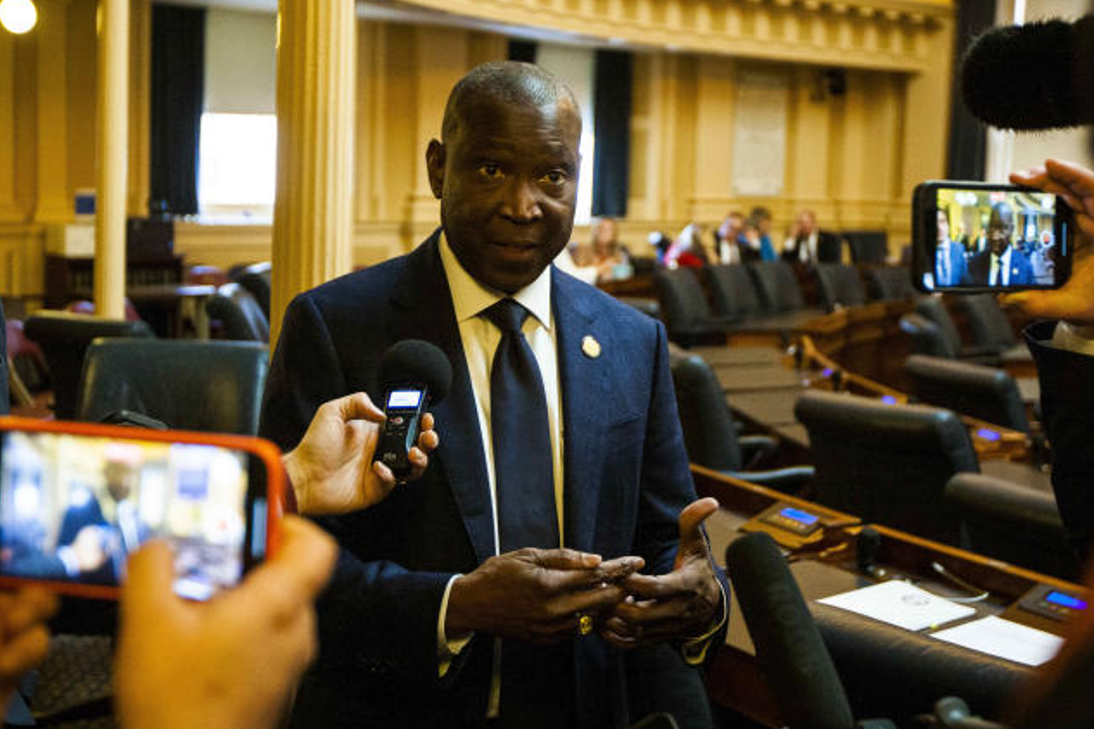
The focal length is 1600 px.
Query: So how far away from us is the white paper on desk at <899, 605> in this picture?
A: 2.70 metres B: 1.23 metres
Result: A: 2.70 metres
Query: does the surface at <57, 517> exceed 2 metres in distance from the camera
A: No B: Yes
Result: A: No
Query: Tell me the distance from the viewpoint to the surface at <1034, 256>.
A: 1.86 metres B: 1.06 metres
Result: A: 1.86 metres
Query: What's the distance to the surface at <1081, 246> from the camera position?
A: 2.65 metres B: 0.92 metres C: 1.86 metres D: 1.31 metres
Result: C: 1.86 metres
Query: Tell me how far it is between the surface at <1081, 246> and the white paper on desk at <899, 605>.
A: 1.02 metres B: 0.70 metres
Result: A: 1.02 metres
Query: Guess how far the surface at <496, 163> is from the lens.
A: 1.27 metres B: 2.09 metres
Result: B: 2.09 metres
